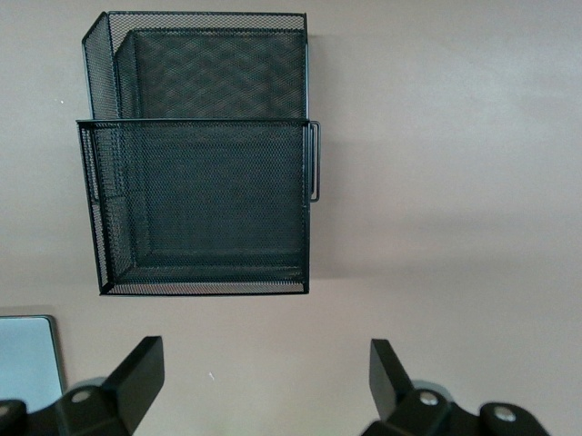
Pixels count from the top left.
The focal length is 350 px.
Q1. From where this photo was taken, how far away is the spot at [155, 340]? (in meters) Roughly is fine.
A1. roughly 0.14 meters

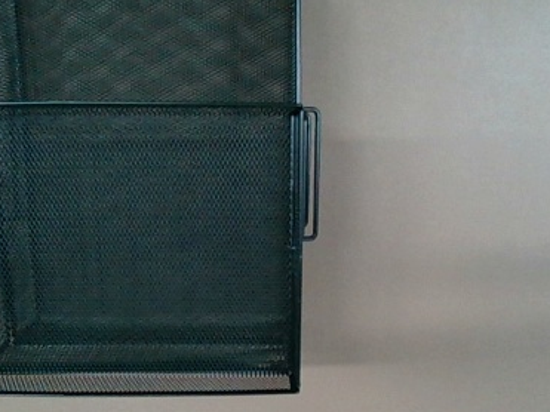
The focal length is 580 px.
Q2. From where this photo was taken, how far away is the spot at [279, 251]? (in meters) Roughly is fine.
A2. roughly 0.53 meters

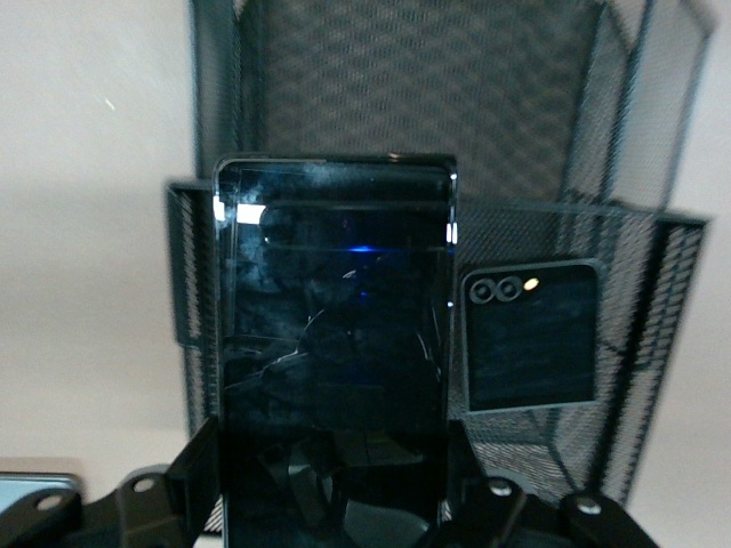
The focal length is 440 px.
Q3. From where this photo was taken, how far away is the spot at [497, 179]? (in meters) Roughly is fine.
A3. roughly 0.34 meters

